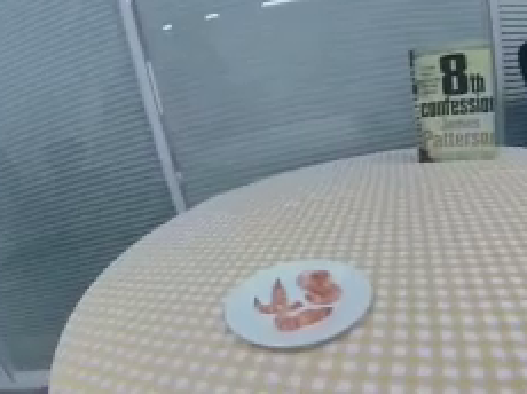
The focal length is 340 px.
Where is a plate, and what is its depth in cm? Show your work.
Location: (299, 301)
Opposite edges: (225, 323), (369, 287)
Size in pixels = √((369 − 225)² + (323 − 287)²) = 148 px
Actual size ≈ 15.2 cm
Distance = focal length × actual size ÷ size in pixels = 340 × 15.2 ÷ 148 = 34.9 cm
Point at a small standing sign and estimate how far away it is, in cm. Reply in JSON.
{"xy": [454, 108], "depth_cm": 67.1}
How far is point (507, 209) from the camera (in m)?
0.439
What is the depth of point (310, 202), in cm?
65.0
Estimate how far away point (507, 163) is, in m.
0.618
